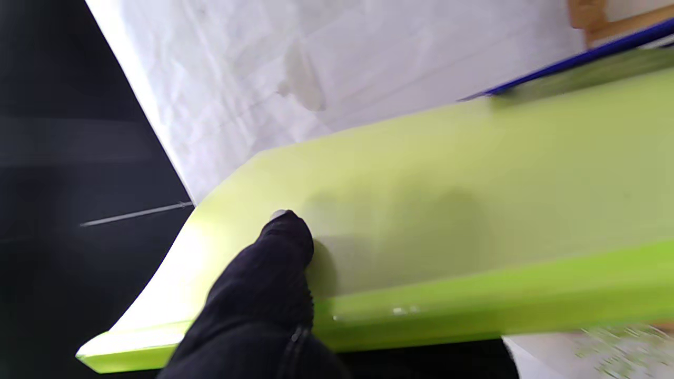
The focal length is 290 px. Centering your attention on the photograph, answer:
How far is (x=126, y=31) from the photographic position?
2.350 feet

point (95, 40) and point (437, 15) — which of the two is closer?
point (437, 15)

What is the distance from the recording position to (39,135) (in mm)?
1740

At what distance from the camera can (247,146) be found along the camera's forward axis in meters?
0.688

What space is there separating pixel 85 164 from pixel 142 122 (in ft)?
1.899

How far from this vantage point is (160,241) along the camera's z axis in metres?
2.158

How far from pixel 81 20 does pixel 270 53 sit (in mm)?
2740

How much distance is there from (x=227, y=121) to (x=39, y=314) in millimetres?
1761

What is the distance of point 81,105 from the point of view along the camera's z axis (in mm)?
2086

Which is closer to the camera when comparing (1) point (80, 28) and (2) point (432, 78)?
(2) point (432, 78)

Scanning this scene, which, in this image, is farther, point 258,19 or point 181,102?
point 181,102

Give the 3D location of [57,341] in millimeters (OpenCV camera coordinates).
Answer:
(-1510, 771, 1556)

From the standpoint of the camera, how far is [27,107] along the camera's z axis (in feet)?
5.985

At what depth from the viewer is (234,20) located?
0.592 metres

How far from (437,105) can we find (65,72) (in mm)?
2729

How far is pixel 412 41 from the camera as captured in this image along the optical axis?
505mm

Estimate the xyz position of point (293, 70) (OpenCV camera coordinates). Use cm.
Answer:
(-7.7, -26.4, 58.2)
